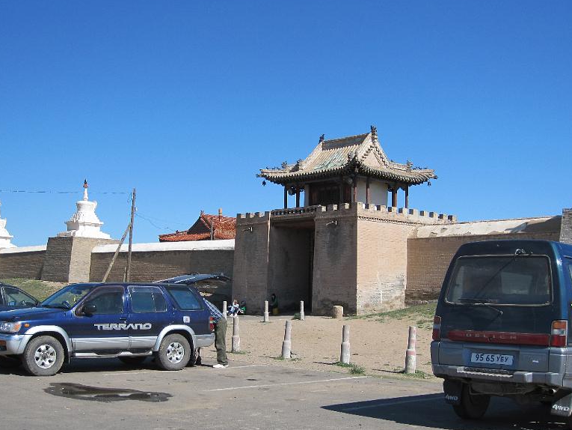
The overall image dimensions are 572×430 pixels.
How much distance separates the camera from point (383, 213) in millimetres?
30620

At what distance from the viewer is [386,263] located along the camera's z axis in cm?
3031

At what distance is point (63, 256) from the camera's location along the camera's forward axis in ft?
135

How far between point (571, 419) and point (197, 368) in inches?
308

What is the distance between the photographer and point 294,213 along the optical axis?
3313 centimetres

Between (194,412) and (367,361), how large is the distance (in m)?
8.05

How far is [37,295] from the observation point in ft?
125

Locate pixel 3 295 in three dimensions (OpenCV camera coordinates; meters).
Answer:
(-7.39, 2.10, 17.28)

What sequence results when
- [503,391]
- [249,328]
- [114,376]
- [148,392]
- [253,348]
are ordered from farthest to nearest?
[249,328], [253,348], [114,376], [148,392], [503,391]

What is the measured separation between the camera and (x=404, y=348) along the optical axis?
18.3 metres

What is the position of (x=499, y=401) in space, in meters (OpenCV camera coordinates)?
(3.27, 2.85, 10.08)

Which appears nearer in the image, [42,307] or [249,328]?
[42,307]

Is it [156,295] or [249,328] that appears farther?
[249,328]

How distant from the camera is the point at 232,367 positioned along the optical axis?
44.9 ft

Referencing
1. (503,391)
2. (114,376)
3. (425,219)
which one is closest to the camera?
(503,391)

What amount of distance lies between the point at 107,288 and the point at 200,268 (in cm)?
2375

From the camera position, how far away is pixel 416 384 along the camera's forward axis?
1176cm

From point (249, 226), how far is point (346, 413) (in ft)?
85.7

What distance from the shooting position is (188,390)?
1022 centimetres

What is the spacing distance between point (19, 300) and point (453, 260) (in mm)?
12996

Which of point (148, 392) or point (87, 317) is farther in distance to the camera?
point (87, 317)

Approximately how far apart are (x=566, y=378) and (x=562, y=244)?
157 centimetres

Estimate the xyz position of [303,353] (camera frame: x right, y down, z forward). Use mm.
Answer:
(467, 3604, 17166)
